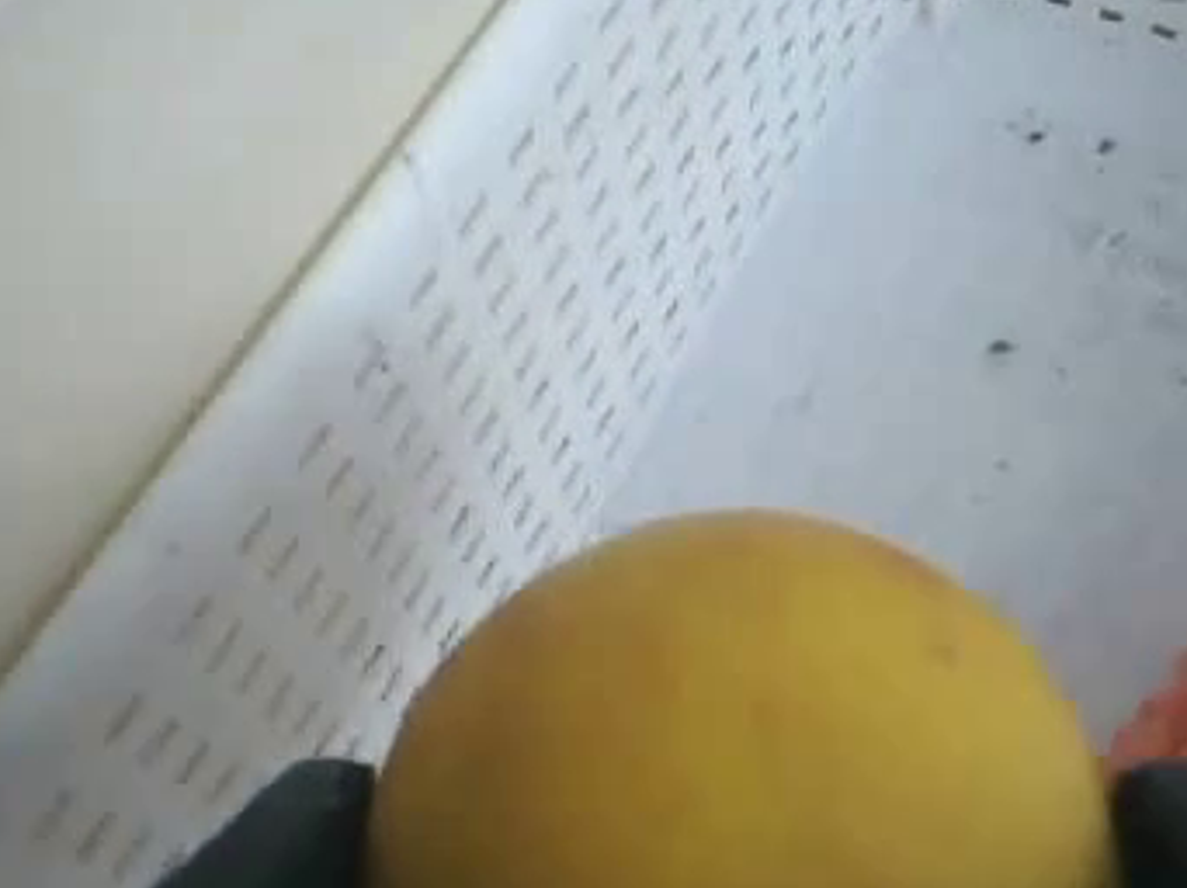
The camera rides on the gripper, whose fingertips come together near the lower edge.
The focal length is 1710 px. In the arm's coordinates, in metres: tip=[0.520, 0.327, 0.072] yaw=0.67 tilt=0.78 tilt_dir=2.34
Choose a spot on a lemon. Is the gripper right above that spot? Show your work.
Lemon: pixel (744, 796)
Spot straight below the gripper: (727, 864)
Error right in the image ≈ 0.003 m
Error up in the image ≈ -0.001 m
Image right, in the arm's axes = (cos(yaw), sin(yaw)) = (cos(0.67), sin(0.67)) = (0.784, 0.621)
Image up, in the arm's axes = (-sin(yaw), cos(yaw)) = (-0.621, 0.784)
Move = error right × image right + error up × image up = 0.003 × (0.784, 0.621) + (-0.001) × (-0.621, 0.784) = (0.003, 0.001) m
Target = tip + move = (0.520, 0.327) + (0.003, 0.001) = (0.523, 0.328) m
Distance to move = √(0.003² + 0.001²) = 0.003 m
Lined up (within 0.02 m)? 0.003 < 0.02, so yes
